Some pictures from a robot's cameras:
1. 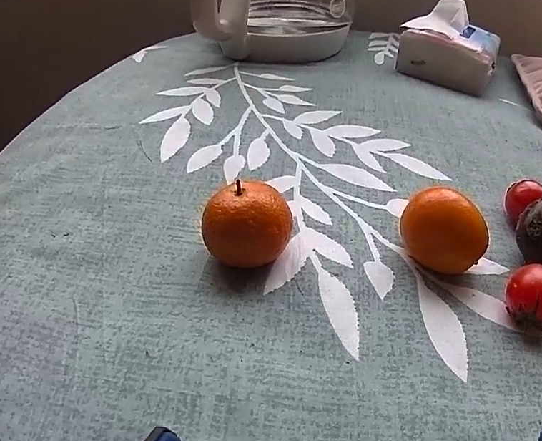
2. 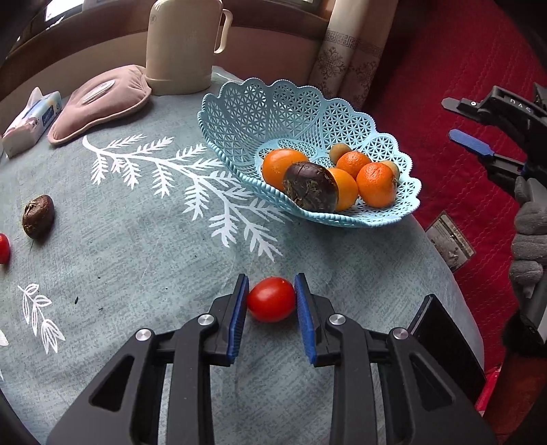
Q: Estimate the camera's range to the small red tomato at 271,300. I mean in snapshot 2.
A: Roughly 4.1 inches.
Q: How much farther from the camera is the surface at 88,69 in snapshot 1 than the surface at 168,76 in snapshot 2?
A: 17.4 inches.
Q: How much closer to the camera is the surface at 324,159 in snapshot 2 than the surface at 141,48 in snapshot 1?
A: 16.9 inches.
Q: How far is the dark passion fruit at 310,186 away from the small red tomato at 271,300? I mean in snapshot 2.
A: Roughly 2.7 inches.
